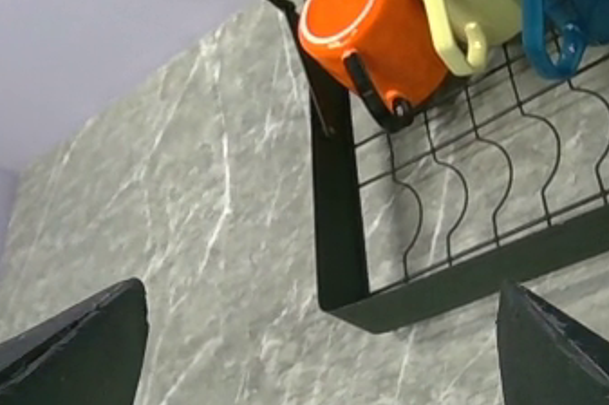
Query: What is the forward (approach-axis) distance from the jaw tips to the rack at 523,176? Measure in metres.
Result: 0.245
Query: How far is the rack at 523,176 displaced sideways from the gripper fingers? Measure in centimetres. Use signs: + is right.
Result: 12.4
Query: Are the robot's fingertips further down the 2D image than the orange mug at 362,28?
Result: yes
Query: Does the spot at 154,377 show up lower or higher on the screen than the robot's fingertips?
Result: lower
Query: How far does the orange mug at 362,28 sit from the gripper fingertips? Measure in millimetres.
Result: 352
